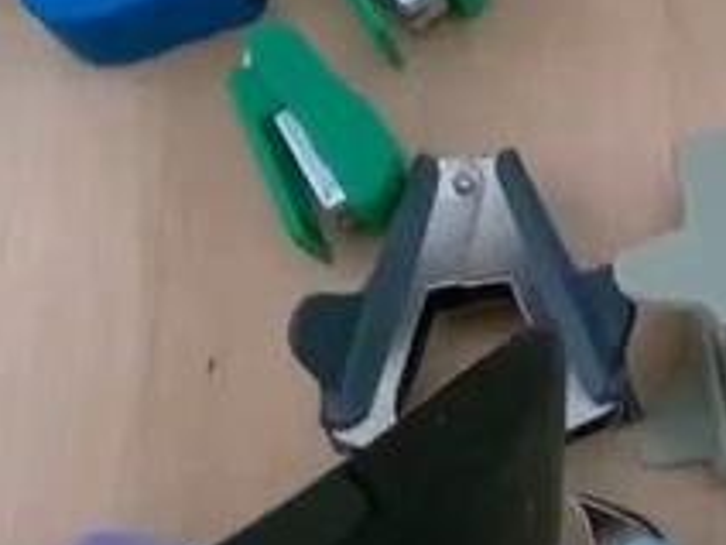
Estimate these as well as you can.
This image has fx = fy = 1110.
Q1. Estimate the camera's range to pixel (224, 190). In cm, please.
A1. about 21.1 cm

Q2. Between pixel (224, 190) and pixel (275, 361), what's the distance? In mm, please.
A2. about 33 mm

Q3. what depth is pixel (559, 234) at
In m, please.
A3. about 0.179 m

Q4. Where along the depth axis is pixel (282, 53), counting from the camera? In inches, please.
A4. about 7.8 in

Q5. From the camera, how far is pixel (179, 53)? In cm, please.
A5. about 22.0 cm

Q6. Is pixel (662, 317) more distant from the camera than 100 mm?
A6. yep

